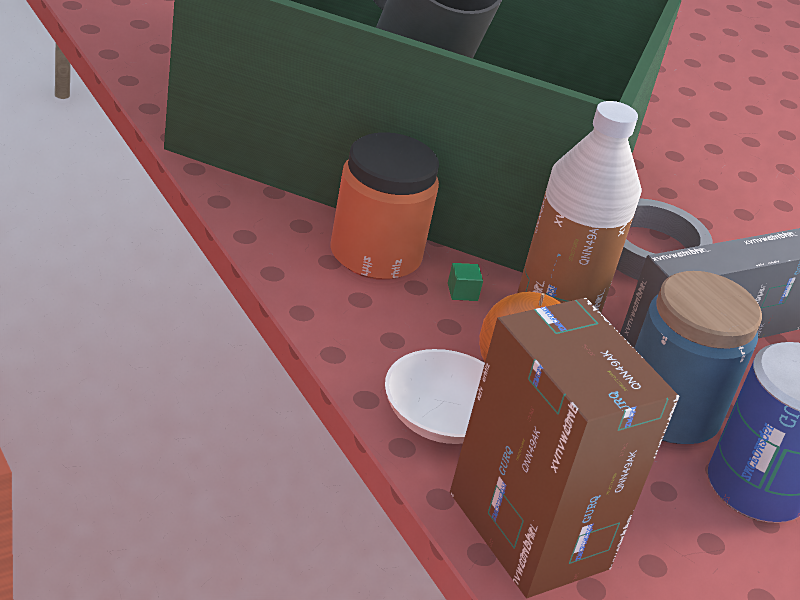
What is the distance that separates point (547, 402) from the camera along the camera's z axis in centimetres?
78.5

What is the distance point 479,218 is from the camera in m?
1.113

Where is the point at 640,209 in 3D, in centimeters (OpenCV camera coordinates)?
(21.6, -8.1, 120.1)

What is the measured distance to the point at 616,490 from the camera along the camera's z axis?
0.818 meters

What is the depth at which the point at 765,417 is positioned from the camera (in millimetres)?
891

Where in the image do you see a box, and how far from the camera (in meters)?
(559, 443), 0.782 meters

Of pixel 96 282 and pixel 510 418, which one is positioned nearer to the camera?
pixel 510 418

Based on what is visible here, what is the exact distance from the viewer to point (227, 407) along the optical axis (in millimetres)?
1928

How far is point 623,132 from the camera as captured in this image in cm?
95.9

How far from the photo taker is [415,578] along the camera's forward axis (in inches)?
68.35

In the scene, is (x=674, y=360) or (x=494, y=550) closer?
(x=494, y=550)

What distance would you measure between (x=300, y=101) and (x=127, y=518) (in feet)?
2.671

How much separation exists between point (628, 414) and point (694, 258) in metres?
0.301

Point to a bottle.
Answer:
(586, 213)

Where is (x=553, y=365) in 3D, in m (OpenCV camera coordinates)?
(0.090, 0.038, 0.787)

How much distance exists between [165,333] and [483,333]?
1.125 meters

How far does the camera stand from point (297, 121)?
112.1cm

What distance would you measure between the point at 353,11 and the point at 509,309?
18.74 inches

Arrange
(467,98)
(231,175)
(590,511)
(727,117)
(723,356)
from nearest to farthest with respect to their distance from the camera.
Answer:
(590,511) < (723,356) < (467,98) < (231,175) < (727,117)
